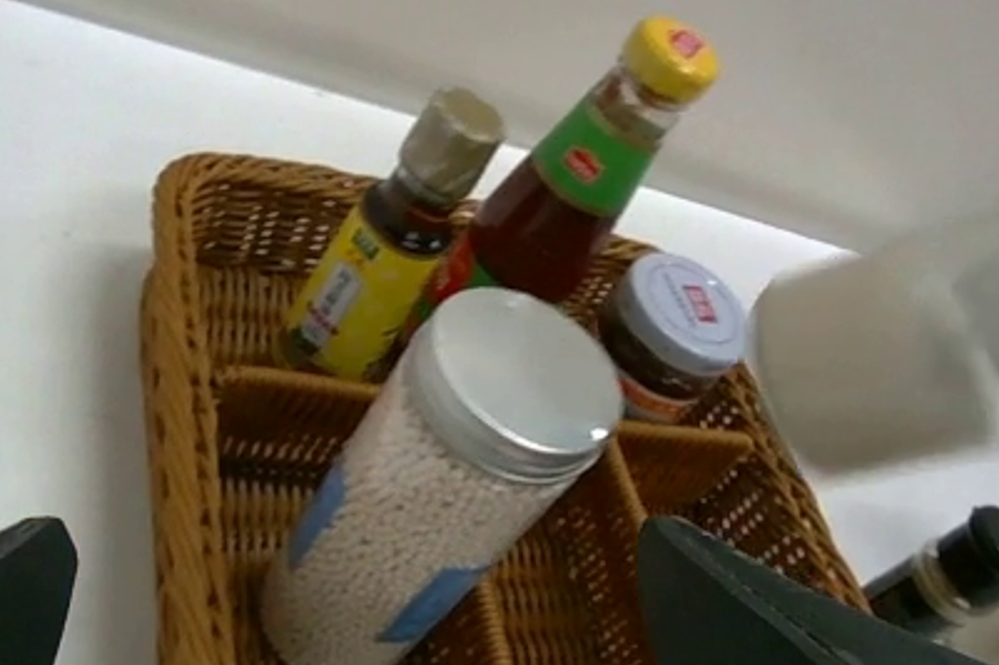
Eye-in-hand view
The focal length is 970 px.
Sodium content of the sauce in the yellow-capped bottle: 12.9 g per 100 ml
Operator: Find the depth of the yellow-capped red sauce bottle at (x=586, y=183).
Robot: About 14 inches.
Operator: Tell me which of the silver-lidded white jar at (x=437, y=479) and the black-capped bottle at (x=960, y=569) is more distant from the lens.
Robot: The black-capped bottle.
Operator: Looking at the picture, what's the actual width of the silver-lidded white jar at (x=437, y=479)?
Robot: About 2 inches.
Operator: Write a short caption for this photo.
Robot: Condiments and jars in a wicker basket
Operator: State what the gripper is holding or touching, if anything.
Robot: Nothing visible
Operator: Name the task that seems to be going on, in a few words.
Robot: Possibly picking or placing basket items
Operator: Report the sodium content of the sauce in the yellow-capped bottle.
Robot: The sauce contains 12.9 g of sodium per 100 ml.
